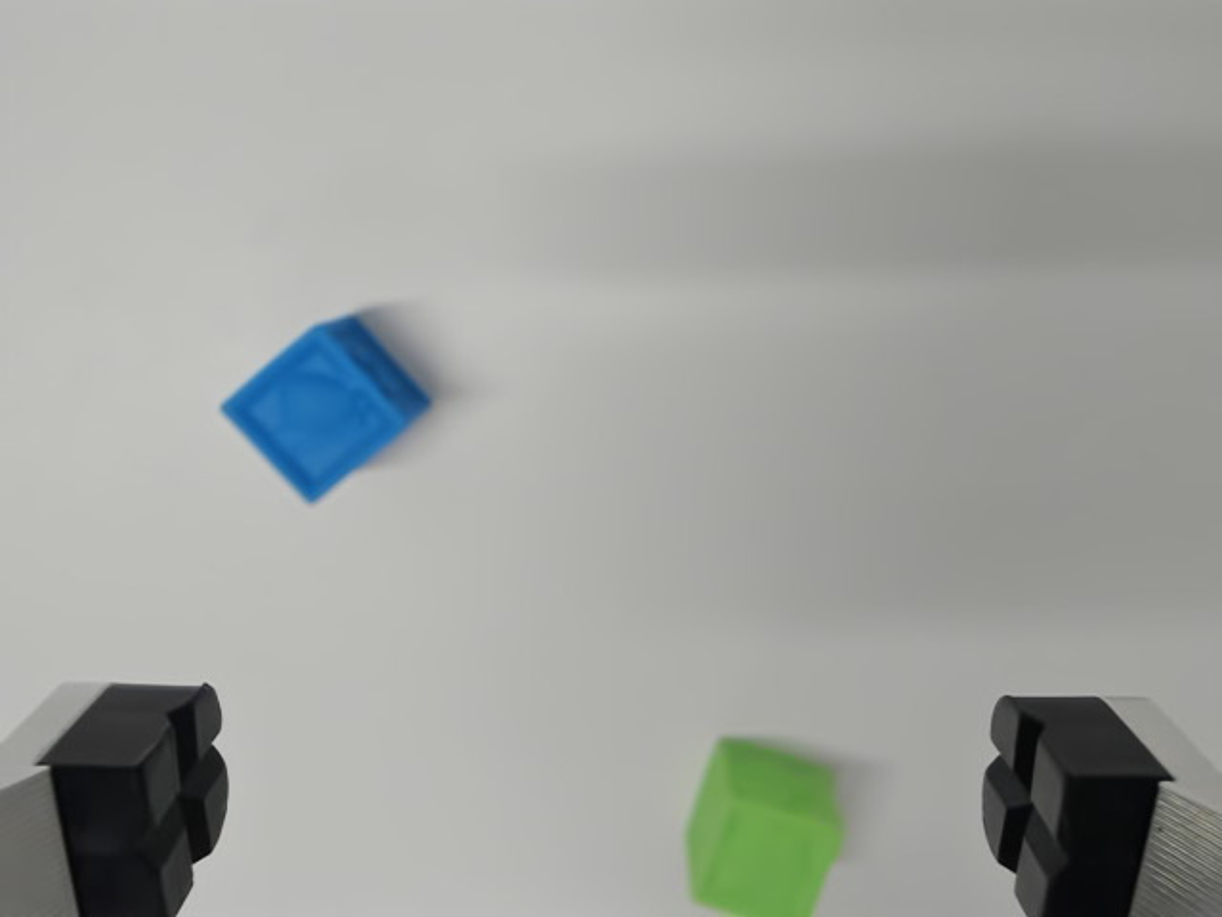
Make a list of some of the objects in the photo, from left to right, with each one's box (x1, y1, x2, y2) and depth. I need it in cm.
blue cube: [223, 317, 430, 502], 39.7 cm
green cube: [687, 739, 842, 917], 42.8 cm

